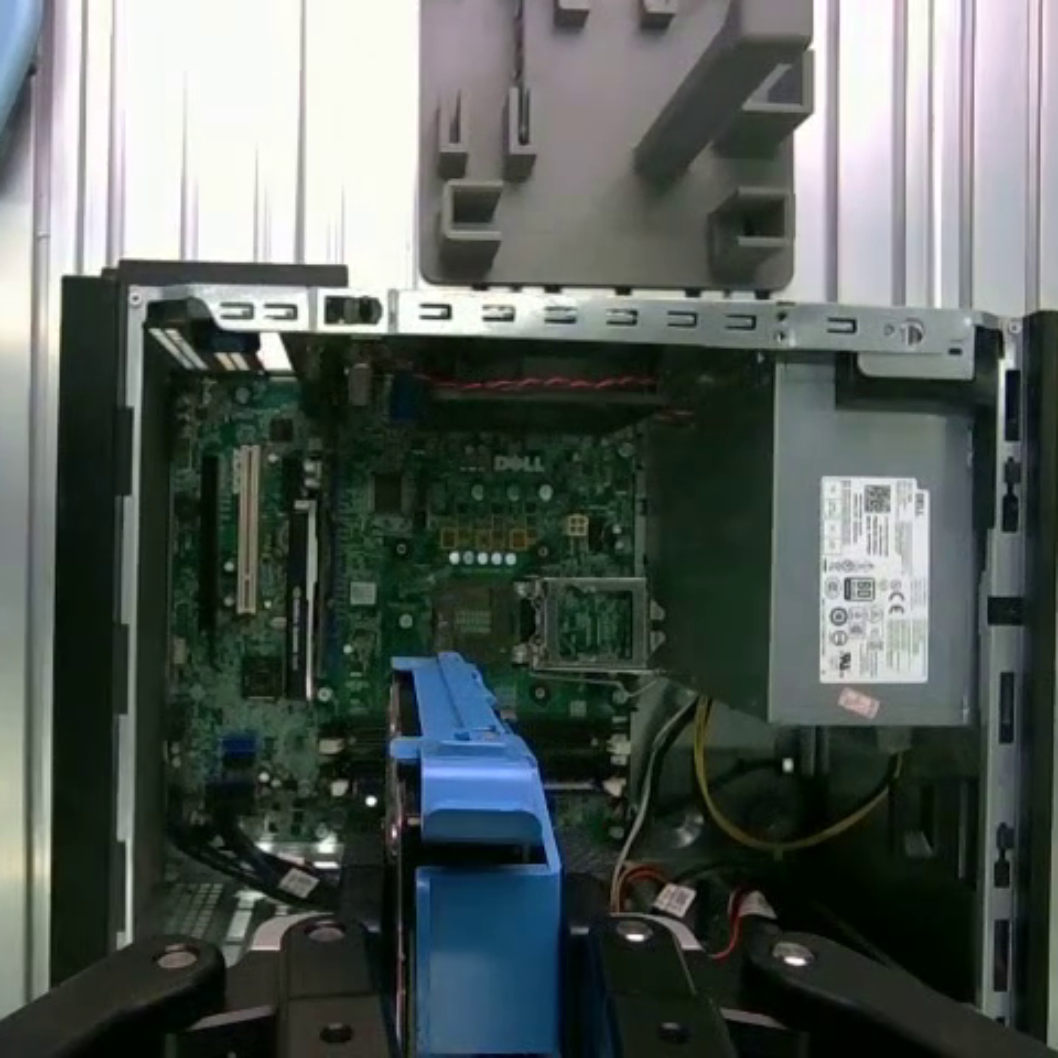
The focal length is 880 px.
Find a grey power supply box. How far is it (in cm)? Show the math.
Location: (854, 554)
Endpoints: (816, 360), (816, 724)
Apparent size = 724 - 360 = 364 px
Real size ≈ 13.6 cm
Distance from the camera = focal length × real size / apparent size = 880 × 13.6 / 364 = 32.9 cm
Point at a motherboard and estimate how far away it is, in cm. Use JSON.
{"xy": [457, 554], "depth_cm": 45.5}
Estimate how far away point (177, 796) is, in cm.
44.9
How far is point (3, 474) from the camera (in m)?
0.469
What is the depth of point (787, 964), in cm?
10.6
